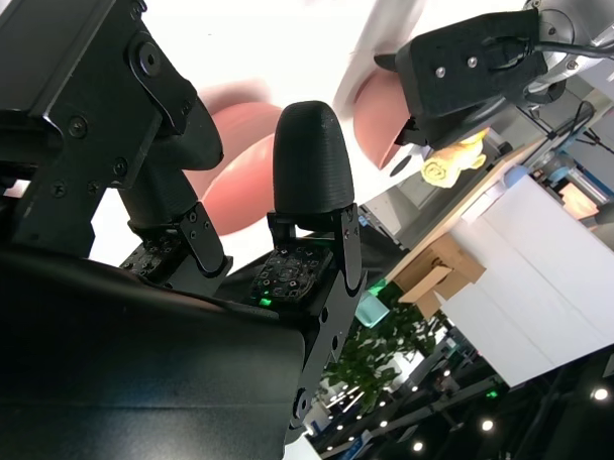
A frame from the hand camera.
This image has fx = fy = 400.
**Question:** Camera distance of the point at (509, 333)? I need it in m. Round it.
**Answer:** 2.36 m

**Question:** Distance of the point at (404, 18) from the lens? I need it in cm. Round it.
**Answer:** 37 cm

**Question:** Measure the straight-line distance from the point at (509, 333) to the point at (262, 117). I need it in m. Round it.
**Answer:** 2.53 m

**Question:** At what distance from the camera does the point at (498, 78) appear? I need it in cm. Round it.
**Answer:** 29 cm

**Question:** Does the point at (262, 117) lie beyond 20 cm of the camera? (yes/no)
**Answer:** Yes

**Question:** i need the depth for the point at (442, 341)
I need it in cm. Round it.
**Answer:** 433 cm

